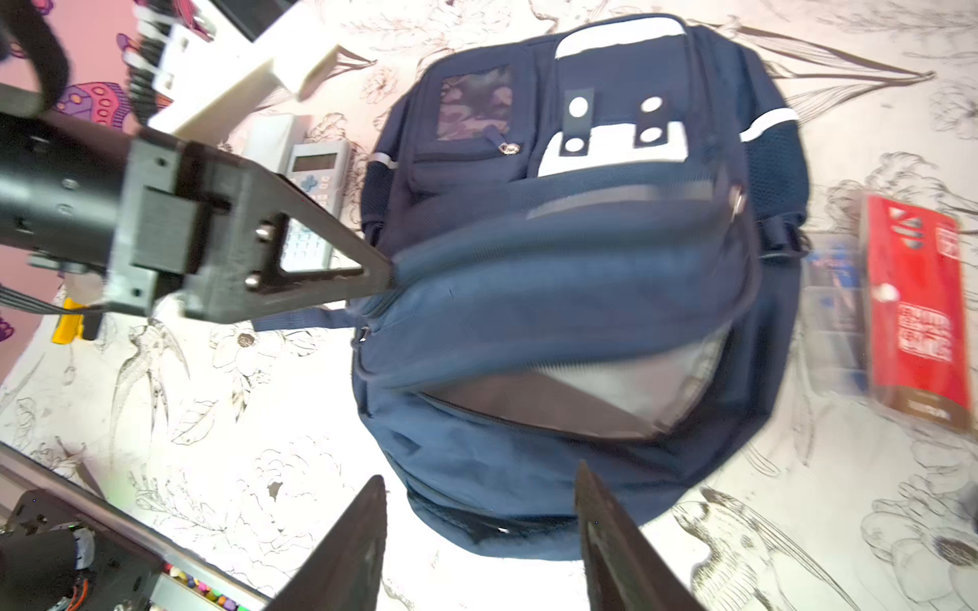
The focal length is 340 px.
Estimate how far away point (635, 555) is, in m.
0.07
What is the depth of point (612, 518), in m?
0.07
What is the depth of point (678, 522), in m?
0.26
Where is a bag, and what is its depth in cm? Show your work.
Location: (555, 126)
Opposite edges: (414, 85), (732, 454)
Apparent span = √((732 − 414)² + (454 − 85)²) = 487 px
Actual span ≈ 41.3 cm
Depth = focal length × actual span / apparent span = 340 × 41.3 / 487 = 28.8 cm
